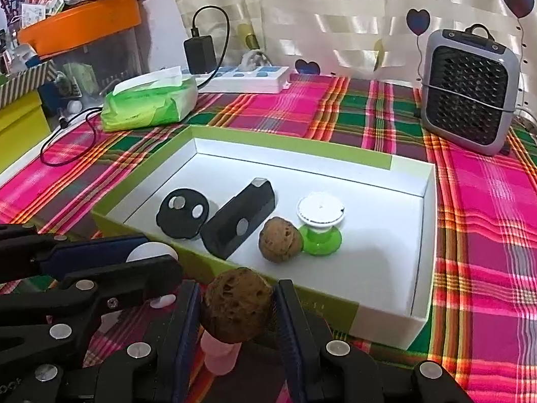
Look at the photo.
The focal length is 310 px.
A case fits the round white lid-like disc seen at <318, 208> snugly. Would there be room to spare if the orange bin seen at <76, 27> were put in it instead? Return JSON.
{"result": "no"}

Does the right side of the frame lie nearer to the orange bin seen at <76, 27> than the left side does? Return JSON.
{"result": "no"}

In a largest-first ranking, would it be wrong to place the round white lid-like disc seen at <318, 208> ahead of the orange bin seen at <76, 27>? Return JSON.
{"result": "yes"}

